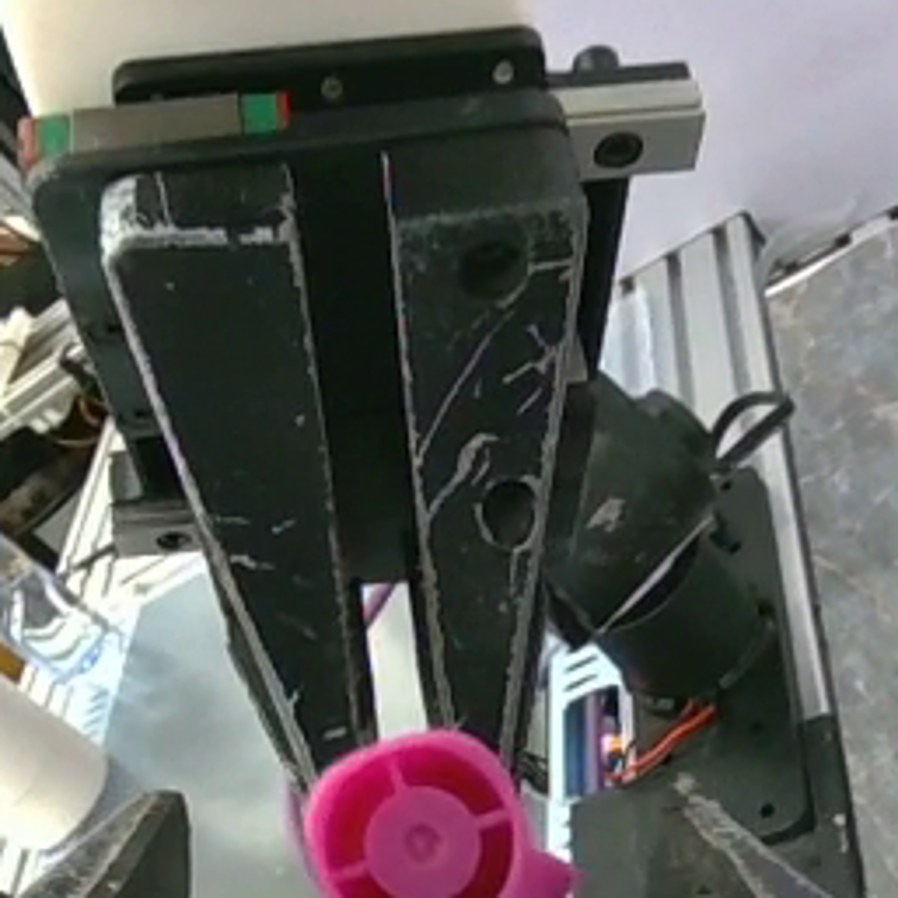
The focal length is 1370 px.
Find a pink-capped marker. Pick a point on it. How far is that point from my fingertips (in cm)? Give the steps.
Where the fingertips would meet: pixel (417, 823), depth ≈ 14.9 cm
Pink-capped marker: pixel (431, 864), depth ≈ 7.2 cm
Ahead = object depth − fingertip depth = 7.2 − 14.9 = -7.7 cm
Right of the fingertips ≈ 0.2 cm
Down from the fingertips ≈ -0.7 cm
Straight-line distance = √(ahead² + right² + down²) = √((-7.7)² + 0.2² + (-0.7)²) = 7.7 cm
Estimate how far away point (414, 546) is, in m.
0.19
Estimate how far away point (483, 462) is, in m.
0.17
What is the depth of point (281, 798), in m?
0.71
